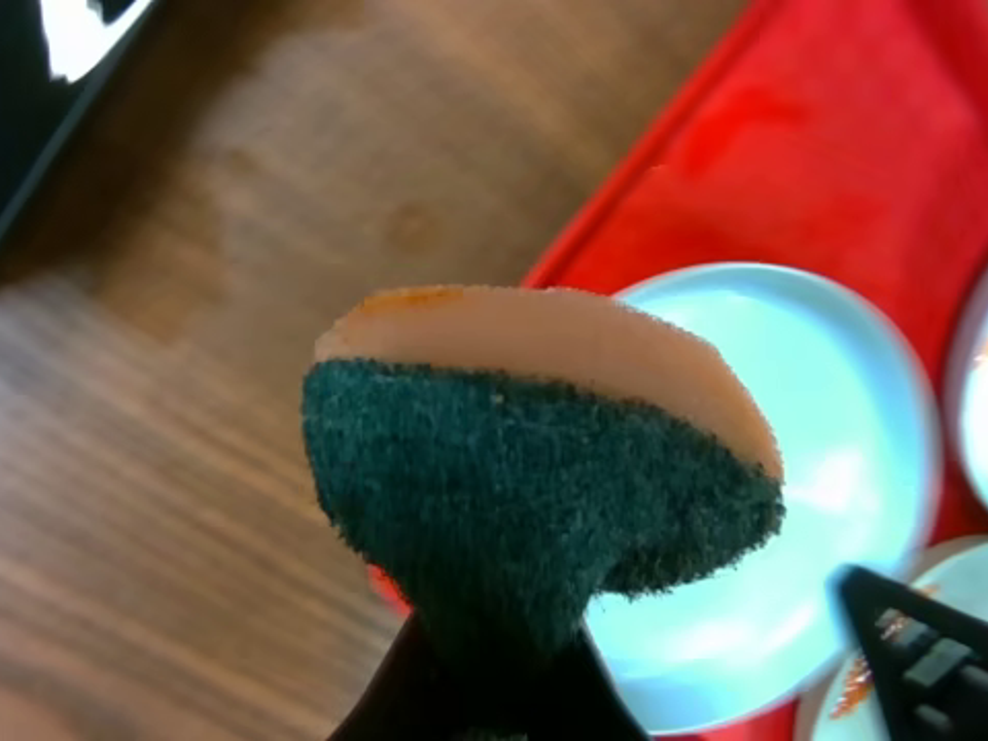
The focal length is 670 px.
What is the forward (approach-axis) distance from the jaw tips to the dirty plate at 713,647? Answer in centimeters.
approx. 14.0 cm

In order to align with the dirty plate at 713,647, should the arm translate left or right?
right

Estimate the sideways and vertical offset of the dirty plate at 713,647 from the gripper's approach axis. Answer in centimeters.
right: 9.6 cm; down: 16.7 cm

